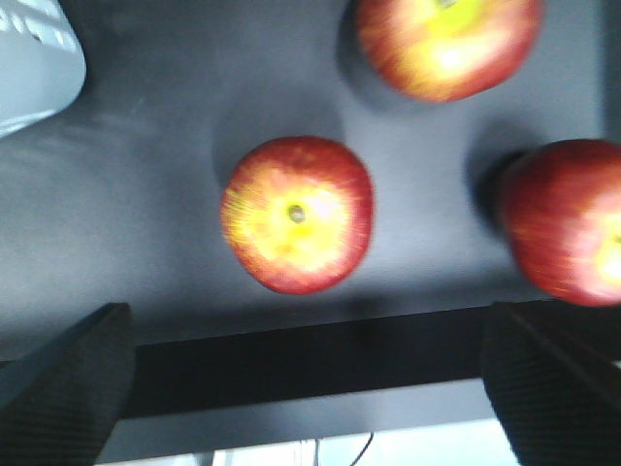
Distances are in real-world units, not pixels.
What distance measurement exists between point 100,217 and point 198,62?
104 millimetres

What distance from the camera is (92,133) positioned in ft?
0.868

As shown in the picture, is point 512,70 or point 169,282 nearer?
point 512,70

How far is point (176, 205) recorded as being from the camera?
0.274 m

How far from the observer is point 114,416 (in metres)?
0.102

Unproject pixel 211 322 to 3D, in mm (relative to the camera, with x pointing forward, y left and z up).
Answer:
(291, 59, -62)

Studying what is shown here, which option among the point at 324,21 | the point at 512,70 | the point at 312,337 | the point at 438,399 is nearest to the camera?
the point at 512,70

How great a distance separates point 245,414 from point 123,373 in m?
0.131

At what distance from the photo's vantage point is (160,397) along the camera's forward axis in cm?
23.6

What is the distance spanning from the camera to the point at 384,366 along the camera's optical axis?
0.786 ft

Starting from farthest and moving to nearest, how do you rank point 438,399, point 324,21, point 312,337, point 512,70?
point 312,337 > point 324,21 > point 438,399 > point 512,70

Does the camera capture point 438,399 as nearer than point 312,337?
Yes

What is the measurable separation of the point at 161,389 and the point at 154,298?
6.3 cm

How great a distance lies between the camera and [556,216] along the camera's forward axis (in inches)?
8.25

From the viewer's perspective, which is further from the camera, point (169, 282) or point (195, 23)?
point (169, 282)

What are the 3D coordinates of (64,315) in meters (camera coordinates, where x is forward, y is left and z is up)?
(0.291, 0.146, -0.057)

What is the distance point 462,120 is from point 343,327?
13.4cm

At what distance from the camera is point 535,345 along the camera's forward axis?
3.55 inches

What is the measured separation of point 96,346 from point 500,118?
0.765 feet

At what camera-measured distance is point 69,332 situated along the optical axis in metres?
0.096

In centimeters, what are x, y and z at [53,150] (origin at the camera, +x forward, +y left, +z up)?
(26.7, 13.9, 3.7)

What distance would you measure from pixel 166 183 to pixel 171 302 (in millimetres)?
72

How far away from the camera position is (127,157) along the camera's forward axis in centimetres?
26.8
